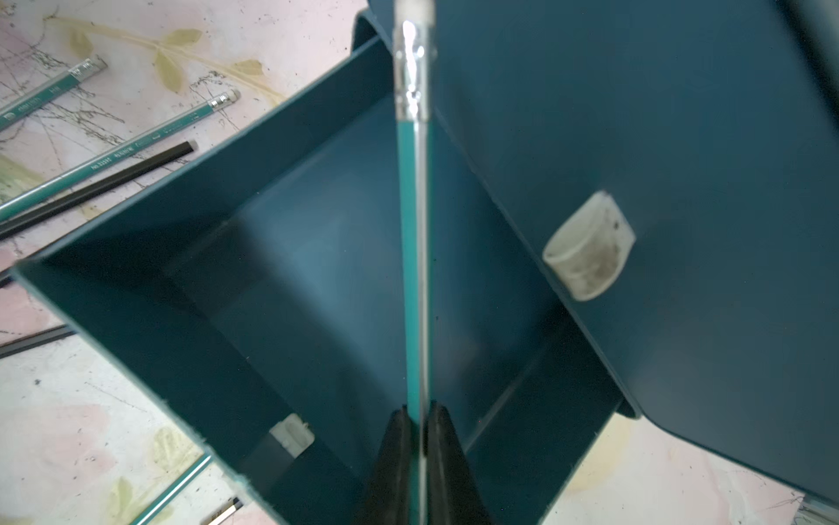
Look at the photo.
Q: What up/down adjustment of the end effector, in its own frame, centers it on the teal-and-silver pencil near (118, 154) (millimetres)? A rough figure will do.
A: up: 58
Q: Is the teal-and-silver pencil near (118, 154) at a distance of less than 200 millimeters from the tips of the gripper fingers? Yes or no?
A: no
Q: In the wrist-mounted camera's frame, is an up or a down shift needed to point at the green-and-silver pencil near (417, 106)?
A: up
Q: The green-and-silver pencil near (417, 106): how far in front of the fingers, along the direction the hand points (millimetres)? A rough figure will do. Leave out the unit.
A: 8
